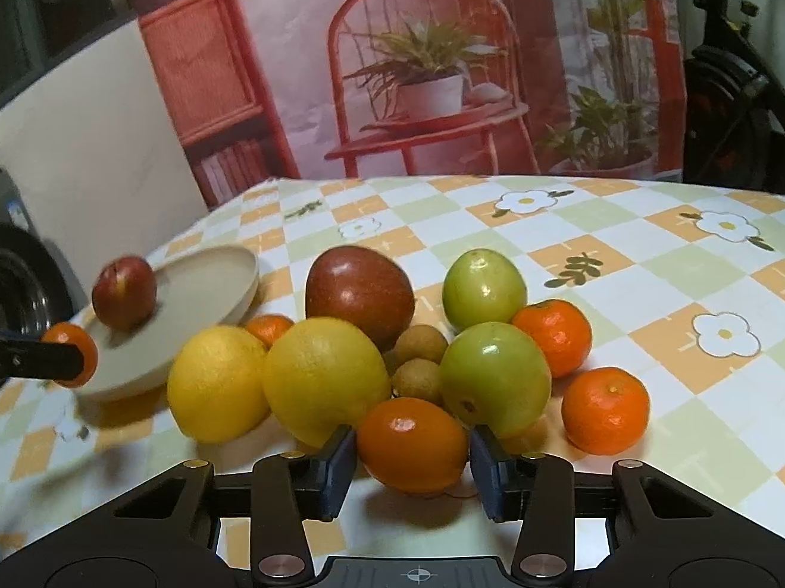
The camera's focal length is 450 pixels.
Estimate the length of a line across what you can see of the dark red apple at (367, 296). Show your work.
Actual span ≈ 6.2 cm
Edge pixels: (310, 269), (412, 317)
Span in the image = √((412 − 310)² + (317 − 269)²) = 113 px
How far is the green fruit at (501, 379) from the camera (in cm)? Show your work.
Actual span ≈ 4.6 cm
Edge pixels: (444, 356), (548, 399)
Span in the image = √((548 − 444)² + (399 − 356)²) = 113 px
Distance from the camera = focal length × actual span ÷ span in the image = 450 × 4.6 ÷ 113 = 18.3 cm
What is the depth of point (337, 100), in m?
0.805
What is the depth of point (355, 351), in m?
0.188
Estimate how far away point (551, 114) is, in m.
0.921
